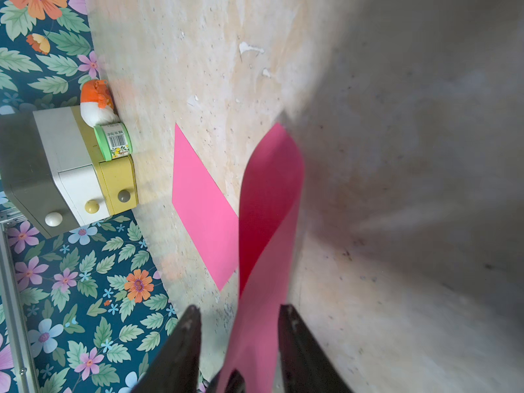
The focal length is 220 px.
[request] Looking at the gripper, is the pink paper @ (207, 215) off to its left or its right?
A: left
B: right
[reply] A: left
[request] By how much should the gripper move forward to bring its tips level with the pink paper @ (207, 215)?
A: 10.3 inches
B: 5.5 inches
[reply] B: 5.5 inches
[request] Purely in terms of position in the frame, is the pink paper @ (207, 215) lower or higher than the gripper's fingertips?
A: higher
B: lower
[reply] A: higher
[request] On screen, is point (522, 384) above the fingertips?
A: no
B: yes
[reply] A: no
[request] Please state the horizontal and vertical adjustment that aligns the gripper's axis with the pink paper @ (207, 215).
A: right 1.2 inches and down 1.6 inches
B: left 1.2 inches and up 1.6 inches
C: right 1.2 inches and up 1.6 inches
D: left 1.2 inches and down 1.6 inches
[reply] D: left 1.2 inches and down 1.6 inches
